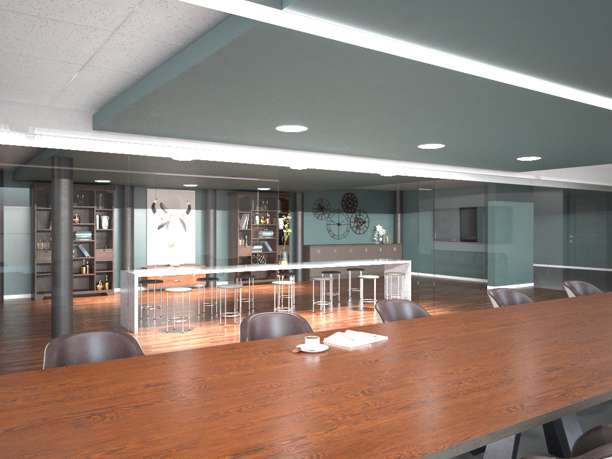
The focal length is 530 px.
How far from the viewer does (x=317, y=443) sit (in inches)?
53.5

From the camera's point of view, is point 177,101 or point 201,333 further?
point 201,333

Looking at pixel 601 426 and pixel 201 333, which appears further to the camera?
pixel 201 333

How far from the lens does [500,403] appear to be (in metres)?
1.67

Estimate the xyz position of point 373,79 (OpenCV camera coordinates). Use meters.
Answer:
(0.35, -0.78, 2.76)

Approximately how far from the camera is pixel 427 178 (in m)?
6.63

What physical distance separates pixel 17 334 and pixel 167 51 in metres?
2.61

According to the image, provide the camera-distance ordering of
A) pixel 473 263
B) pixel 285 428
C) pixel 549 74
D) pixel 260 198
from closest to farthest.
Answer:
pixel 285 428, pixel 549 74, pixel 260 198, pixel 473 263

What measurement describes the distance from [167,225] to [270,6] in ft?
10.4

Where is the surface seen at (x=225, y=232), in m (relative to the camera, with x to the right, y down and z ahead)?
(-0.77, 0.03, 5.06)

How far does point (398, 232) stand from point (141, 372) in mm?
12473

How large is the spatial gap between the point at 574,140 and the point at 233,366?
398cm

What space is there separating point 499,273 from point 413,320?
476cm

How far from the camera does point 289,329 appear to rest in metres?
3.06

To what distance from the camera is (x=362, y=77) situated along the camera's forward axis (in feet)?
8.96

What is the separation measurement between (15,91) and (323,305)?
572 cm

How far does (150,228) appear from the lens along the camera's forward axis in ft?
15.3

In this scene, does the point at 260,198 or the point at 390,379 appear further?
the point at 260,198

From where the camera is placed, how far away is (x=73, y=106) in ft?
13.5

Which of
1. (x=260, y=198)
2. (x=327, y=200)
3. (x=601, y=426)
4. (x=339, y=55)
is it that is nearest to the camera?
(x=601, y=426)

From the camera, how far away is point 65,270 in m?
4.26

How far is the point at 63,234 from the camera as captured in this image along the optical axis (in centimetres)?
425

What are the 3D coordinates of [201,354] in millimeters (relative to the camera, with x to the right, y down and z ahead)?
(-455, 543, 2297)
